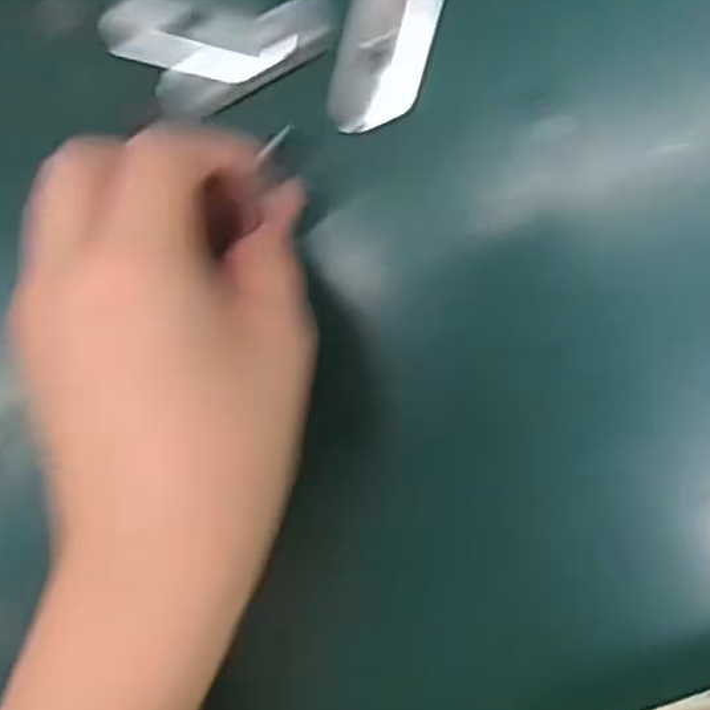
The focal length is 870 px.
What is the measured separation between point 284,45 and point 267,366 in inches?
4.35

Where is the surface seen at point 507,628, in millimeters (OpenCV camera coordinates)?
(96, 165, 515)

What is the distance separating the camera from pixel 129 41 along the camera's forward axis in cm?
28.9

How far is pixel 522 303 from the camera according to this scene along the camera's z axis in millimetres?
505

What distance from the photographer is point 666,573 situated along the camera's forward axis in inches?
20.07

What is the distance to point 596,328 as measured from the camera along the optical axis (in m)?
0.505

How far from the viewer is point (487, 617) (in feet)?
1.691

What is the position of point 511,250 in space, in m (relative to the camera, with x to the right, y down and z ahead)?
(0.094, -0.060, 0.494)

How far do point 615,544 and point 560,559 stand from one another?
35 mm

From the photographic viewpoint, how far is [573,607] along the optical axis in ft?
1.691

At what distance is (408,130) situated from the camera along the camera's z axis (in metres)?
0.442

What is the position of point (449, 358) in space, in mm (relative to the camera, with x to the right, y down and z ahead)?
(60, 3, 512)

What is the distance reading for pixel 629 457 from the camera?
20.26 inches

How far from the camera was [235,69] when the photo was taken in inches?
10.97

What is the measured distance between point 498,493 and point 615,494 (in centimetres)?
7.3

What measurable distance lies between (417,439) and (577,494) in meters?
0.105

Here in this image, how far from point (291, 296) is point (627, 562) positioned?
35.3cm

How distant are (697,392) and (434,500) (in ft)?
0.564
